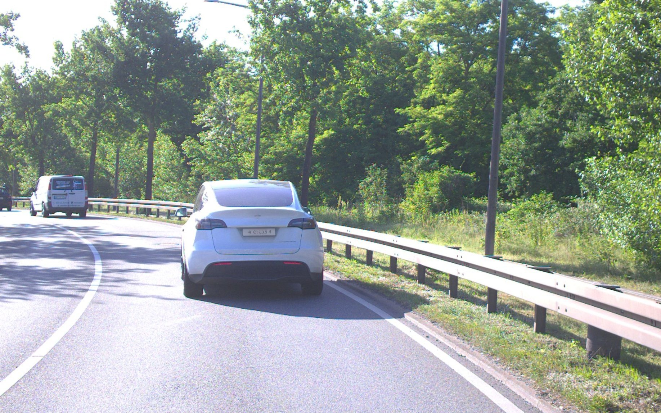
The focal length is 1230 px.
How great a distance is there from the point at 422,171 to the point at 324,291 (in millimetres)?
39846

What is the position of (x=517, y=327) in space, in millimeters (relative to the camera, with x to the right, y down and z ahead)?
(1907, 1228, 12559)

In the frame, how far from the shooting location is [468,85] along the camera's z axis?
56343mm

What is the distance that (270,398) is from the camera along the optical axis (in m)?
8.83

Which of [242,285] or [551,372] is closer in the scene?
[551,372]

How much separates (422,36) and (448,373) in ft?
169

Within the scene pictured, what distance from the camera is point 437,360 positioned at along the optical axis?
10.7 metres

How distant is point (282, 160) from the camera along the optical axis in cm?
6315

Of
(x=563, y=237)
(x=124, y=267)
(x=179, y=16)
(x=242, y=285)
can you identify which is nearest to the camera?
(x=242, y=285)

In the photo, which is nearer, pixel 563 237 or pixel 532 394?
pixel 532 394

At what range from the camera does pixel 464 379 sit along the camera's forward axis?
966cm

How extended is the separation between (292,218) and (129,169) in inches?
2311

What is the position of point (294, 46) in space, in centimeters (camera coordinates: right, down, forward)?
(-89, -391, 3039)

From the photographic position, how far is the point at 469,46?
180 feet

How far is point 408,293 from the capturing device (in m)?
16.0

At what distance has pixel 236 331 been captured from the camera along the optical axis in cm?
1288

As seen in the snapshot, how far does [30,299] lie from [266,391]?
8424mm

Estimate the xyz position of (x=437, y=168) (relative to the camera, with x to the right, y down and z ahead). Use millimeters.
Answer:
(4842, -1706, 55694)

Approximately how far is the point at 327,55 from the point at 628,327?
23199 mm

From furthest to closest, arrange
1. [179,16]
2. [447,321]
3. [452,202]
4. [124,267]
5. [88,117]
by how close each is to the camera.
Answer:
[88,117] > [179,16] > [452,202] > [124,267] > [447,321]

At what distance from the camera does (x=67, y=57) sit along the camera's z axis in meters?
65.2

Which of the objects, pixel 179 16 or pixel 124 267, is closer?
pixel 124 267

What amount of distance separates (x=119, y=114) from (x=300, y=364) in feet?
190
